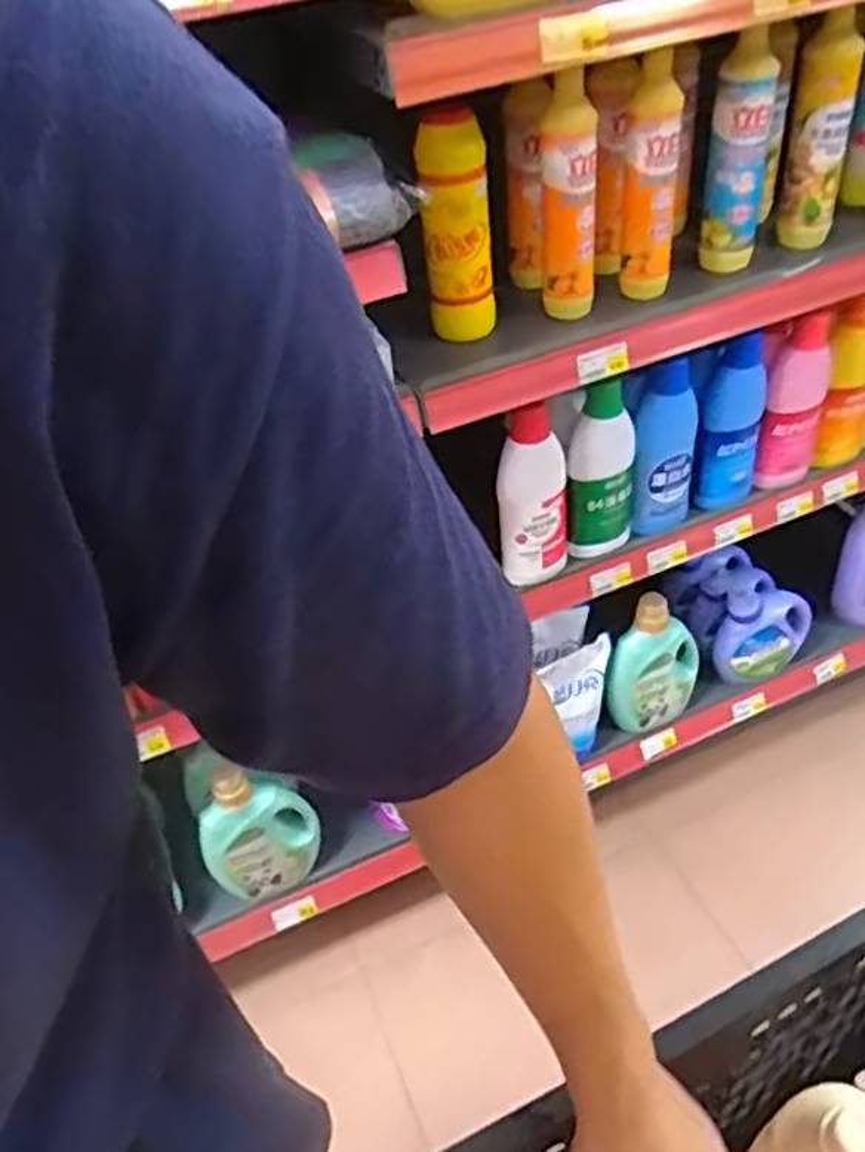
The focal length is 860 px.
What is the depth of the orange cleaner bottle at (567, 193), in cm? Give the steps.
Endpoints: (569, 68), (567, 321)
True size ≈ 25.9 cm
Size in pixels = √((569 − 567)² + (321 − 68)²) = 253 px
Depth = focal length × true size / size in pixels = 860 × 25.9 / 253 = 88.0 cm
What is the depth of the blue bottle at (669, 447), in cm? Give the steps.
Endpoints: (669, 359), (663, 531)
True size ≈ 22.1 cm
Size in pixels = √((669 − 663)² + (531 − 359)²) = 172 px
Depth = focal length × true size / size in pixels = 860 × 22.1 / 172 = 110.5 cm
